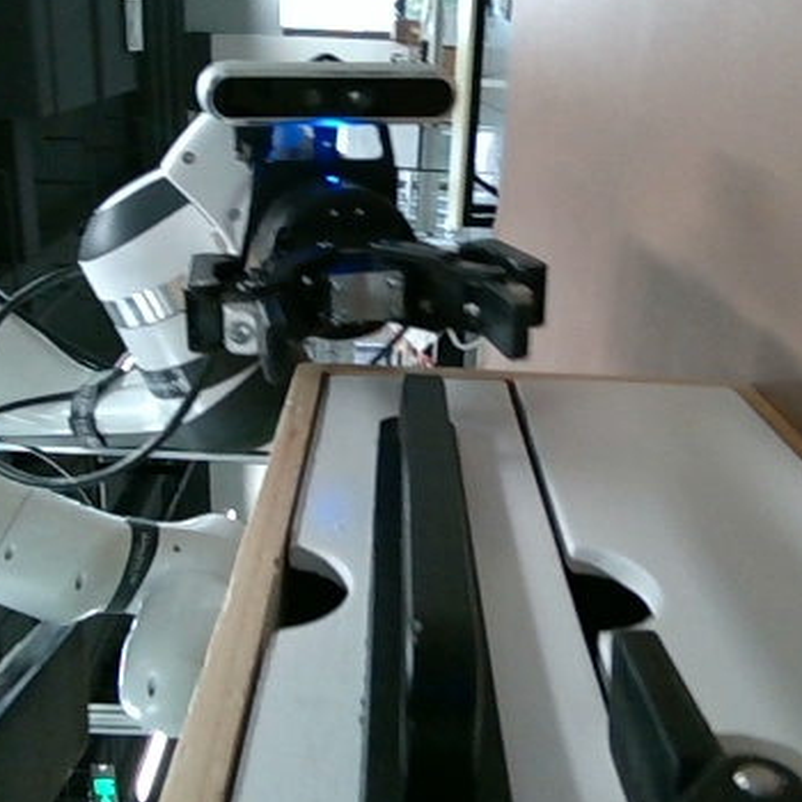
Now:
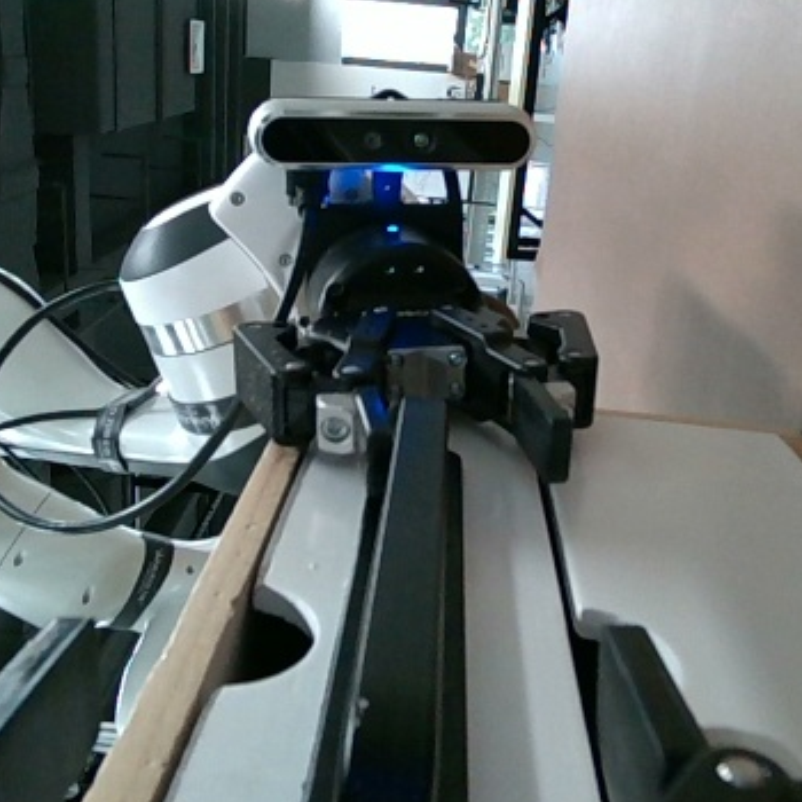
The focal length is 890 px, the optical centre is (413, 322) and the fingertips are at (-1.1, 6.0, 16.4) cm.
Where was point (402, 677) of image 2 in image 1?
[445, 601]
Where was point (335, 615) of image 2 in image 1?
[364, 566]
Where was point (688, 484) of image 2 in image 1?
[655, 438]
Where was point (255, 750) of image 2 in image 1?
[317, 677]
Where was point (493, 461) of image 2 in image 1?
[482, 427]
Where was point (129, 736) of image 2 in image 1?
[208, 675]
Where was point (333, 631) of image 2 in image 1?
[365, 579]
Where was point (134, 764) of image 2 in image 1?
[219, 695]
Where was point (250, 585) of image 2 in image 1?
[286, 546]
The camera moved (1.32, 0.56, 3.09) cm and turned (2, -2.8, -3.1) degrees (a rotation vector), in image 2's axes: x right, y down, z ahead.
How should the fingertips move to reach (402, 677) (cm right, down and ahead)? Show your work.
Match in image 1: (445, 601)
Lens distortion: small
Corrected for the turn = (445, 601) rotated by (-2, 2.8, 3.1) degrees = (473, 639)
Parallax in x = 473 - 402 = 71 px
Pixels from centre = 473 - 413 = 60 px
Depth = (focal length · move right - pixels from centre · move ahead) / parallax = (890 · 1.32 - 60 · 3.09) / 71 = (1174.8 - 185.4) / 71 = 989.4 / 71 = 13.9 cm
Right of the camera = (x - centre x) · depth / focal length = (402 - 413) · 13.9 / 890 = -0.2 cm
Down from the camera = (y - centre y) · depth / focal length = (677 - 322) · 13.9 / 890 = 5.5 cm
Offset = (right, down, depth) - fingertips = (-0.2, 5.5, 13.9) - (-1.1, 6.0, 16.4) = (0.9, -0.5, -2.5) cm
Is that point where the fingertips would close? yes
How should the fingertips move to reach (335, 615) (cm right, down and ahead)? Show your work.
Match in image 1: (364, 566)
Lens distortion: small
Corrected for the turn = (364, 566) rotated by (-2, 2.8, 3.1) degrees = (393, 597)
Parallax in x = 393 - 335 = 58 px
Pixels from centre = 393 - 413 = -20 px
Depth = (focal length · move right - pixels from centre · move ahead) / parallax = (890 · 1.32 - (-20) · 3.09) / 58 = (1174.8 - (-61.8)) / 58 = 1236.6 / 58 = 21.3 cm
Right of the camera = (x - centre x) · depth / focal length = (335 - 413) · 21.3 / 890 = -1.9 cm
Down from the camera = (y - centre y) · depth / focal length = (615 - 322) · 21.3 / 890 = 7.0 cm
Offset = (right, down, depth) - fingertips = (-1.9, 7.0, 21.3) - (-1.1, 6.0, 16.4) = (-0.8, 1.0, 4.9) cm
Is that point where the fingertips would close? no
